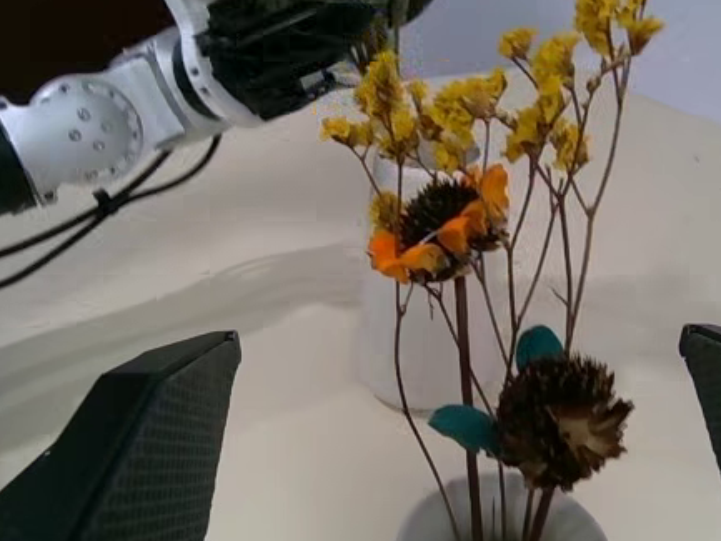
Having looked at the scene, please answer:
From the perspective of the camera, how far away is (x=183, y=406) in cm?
8.0

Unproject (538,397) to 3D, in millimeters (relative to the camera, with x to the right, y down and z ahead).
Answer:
(37, 26, 133)

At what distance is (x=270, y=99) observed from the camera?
31.8 cm

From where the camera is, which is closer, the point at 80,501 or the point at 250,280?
the point at 80,501

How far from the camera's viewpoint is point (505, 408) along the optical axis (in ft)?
0.460

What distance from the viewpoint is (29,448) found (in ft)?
1.112

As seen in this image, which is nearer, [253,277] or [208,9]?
[208,9]

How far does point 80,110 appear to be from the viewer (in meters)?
0.326

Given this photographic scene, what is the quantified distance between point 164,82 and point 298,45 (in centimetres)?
7.8

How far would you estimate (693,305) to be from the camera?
1.450ft

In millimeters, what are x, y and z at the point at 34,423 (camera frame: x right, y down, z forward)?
(-172, 81, 352)

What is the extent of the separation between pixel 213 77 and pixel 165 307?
0.569 ft

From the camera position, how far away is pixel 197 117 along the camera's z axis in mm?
341

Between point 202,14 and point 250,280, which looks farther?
point 250,280

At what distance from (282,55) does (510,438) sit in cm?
22.2

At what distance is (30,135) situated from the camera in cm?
31.9

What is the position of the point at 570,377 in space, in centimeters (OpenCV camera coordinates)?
(4.4, 2.2, 13.2)

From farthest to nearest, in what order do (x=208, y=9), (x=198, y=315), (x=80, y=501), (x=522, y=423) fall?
(x=198, y=315) → (x=208, y=9) → (x=522, y=423) → (x=80, y=501)

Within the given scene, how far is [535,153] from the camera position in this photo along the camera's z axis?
0.132 meters

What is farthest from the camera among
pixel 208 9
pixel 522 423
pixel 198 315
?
pixel 198 315

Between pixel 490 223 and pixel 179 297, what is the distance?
33.2 cm

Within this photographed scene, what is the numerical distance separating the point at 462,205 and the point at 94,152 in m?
0.245
